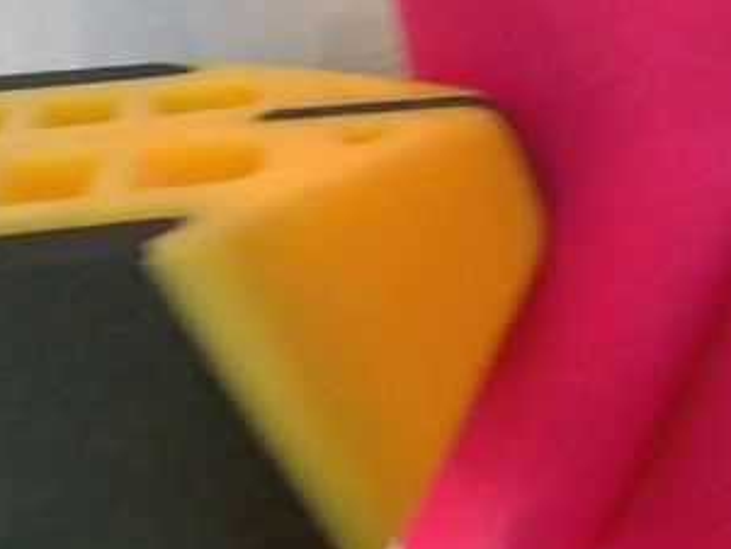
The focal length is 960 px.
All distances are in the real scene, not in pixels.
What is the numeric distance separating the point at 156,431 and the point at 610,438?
0.155ft

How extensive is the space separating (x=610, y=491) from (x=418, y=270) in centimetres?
3.6

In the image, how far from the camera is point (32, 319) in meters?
0.065

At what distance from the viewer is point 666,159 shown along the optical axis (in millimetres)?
82

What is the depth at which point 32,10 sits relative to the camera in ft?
0.550

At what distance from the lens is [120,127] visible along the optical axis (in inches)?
3.50

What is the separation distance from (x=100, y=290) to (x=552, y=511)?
60 mm

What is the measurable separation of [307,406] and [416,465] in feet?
0.044

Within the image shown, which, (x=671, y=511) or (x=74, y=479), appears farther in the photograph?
(x=671, y=511)

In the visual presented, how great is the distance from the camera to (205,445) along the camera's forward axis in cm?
7.1

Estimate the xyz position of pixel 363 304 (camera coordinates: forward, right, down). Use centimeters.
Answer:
(7.5, 0.0, 0.2)

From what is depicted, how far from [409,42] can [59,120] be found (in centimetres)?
3.7

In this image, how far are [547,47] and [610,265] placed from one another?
2.1cm

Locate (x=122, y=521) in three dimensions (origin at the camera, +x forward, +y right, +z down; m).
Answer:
(0.073, -0.019, 0.019)

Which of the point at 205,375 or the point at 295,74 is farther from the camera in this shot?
the point at 295,74

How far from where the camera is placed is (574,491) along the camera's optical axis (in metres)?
0.100

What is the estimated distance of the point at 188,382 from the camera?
0.069 meters

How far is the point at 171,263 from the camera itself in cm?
6.5

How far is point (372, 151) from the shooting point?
7.9 centimetres

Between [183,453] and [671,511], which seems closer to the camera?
[183,453]

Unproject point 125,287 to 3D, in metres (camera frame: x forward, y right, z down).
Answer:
(0.065, -0.016, 0.001)
